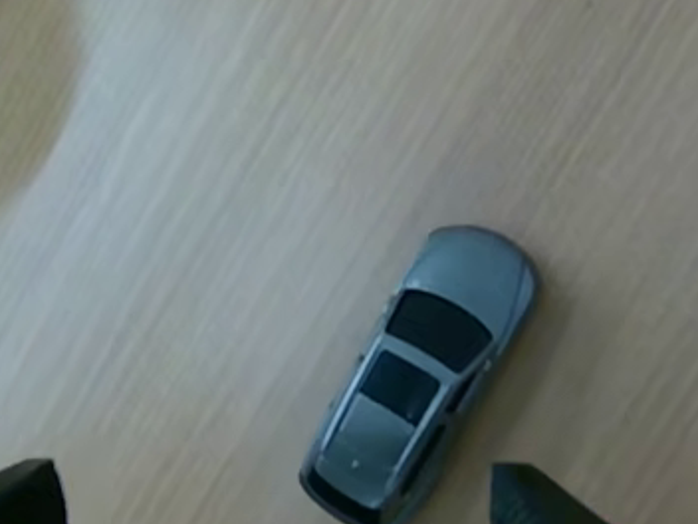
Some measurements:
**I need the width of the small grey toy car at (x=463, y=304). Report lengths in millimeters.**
22

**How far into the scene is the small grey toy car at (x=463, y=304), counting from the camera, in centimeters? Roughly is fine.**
15

